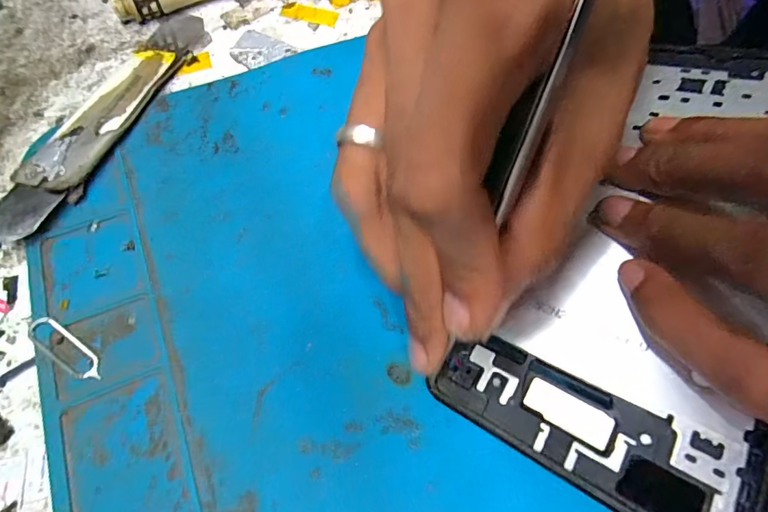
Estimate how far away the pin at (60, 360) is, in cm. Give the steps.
Edge pixels: (30, 323), (100, 379)
True span ≈ 2.6 cm
Apparent span = √((100 − 30)² + (379 − 323)²) = 90 px
Focal length ≈ 430 px
Depth = focal length × true span / apparent span = 430 × 2.6 / 90 = 12.4 cm
